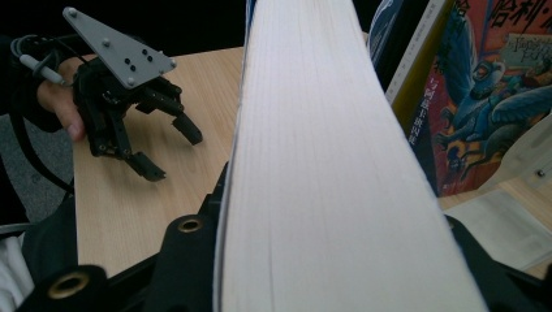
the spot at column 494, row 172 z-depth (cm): 36
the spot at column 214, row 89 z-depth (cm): 45
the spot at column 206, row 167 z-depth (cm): 35
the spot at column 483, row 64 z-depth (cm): 26
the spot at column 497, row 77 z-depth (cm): 27
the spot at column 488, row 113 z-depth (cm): 30
